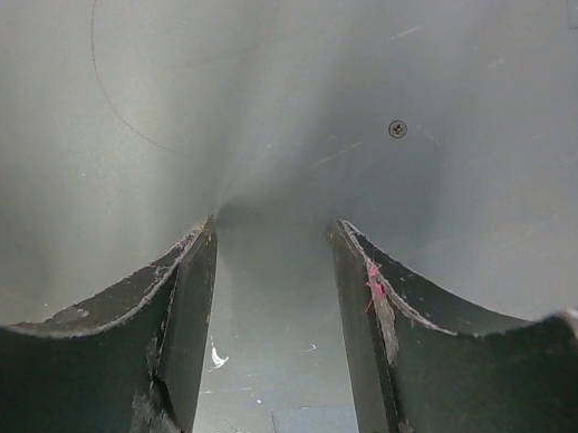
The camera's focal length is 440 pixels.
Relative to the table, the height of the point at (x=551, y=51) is 0.0 cm.
